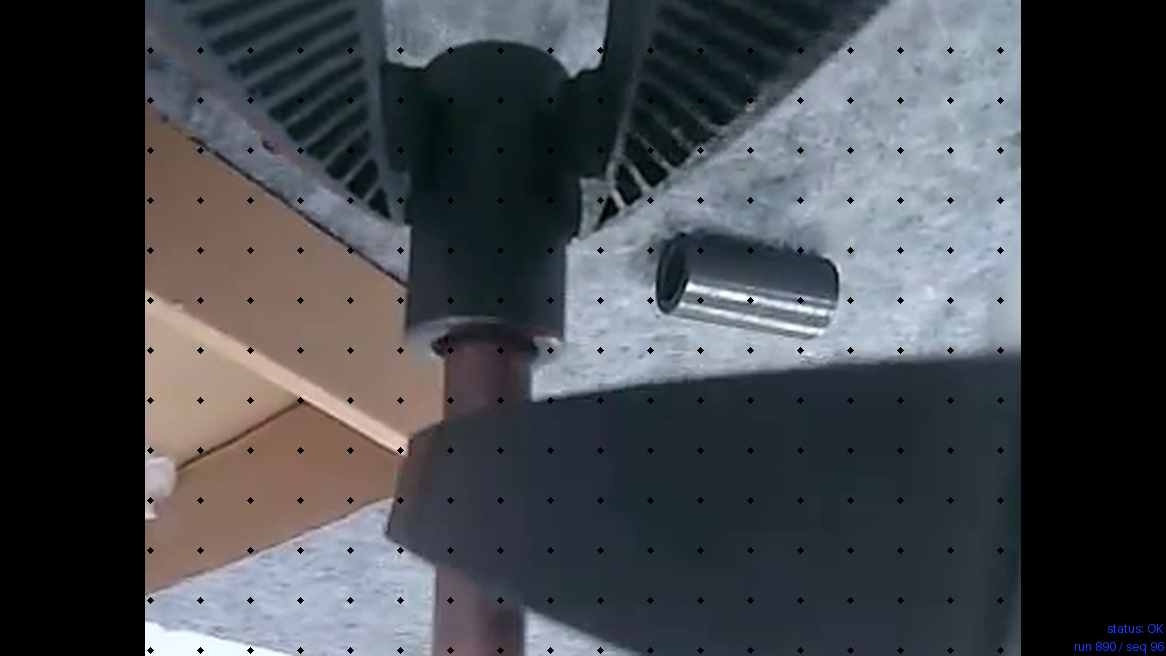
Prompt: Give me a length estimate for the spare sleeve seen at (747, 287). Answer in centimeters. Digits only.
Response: 4

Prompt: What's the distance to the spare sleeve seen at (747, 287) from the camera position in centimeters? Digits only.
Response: 21

